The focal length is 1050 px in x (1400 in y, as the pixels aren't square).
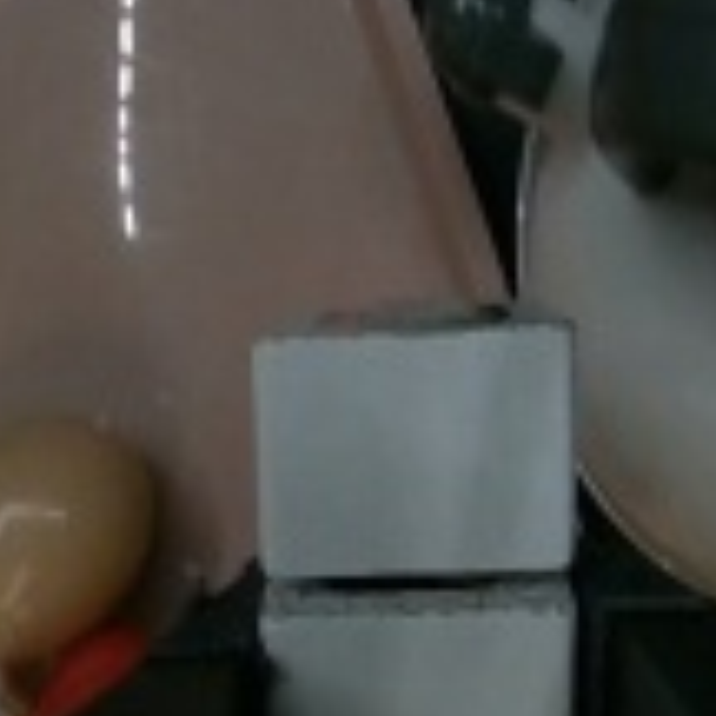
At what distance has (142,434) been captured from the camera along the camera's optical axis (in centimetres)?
25.7

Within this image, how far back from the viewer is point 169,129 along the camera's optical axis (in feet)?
0.838

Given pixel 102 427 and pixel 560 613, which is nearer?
pixel 560 613

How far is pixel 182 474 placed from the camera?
0.834 feet

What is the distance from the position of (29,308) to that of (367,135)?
91 mm

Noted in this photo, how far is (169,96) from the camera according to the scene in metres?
0.255

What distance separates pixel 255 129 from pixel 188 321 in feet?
0.124

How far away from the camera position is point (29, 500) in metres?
0.227

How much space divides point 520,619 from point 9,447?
0.156 metres

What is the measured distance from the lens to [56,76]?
262 mm

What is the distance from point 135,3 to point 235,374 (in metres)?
0.072

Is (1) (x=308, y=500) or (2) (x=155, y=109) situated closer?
(1) (x=308, y=500)

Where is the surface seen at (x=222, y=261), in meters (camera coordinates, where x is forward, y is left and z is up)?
(0.252, 0.033, 0.017)

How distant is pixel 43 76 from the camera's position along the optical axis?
26.3 centimetres

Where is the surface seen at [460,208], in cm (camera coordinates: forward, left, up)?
(23.2, -2.3, 2.4)

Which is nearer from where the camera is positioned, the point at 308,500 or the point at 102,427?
the point at 308,500

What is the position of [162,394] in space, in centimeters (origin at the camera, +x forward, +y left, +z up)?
(25.6, 4.8, -0.7)

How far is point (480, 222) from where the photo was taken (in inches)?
9.14

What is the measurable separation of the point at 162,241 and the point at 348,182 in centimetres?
4.7

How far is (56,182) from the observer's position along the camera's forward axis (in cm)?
26.2

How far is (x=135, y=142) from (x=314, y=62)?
4.7cm
